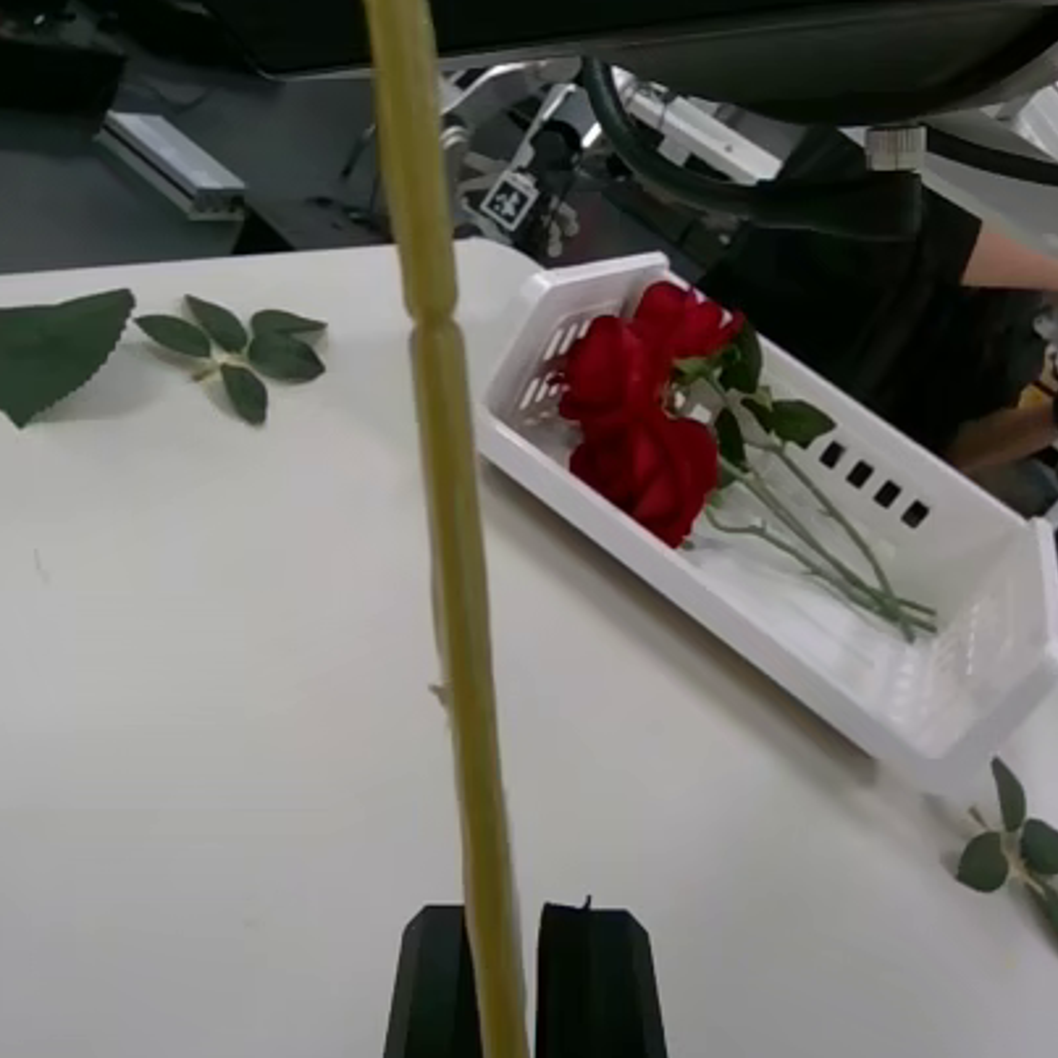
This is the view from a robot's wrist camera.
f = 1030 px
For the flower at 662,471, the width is 6.7 centimeters.
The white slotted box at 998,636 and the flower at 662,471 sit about 23.0 centimeters from each other.
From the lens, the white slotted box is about 62.2 centimeters away.
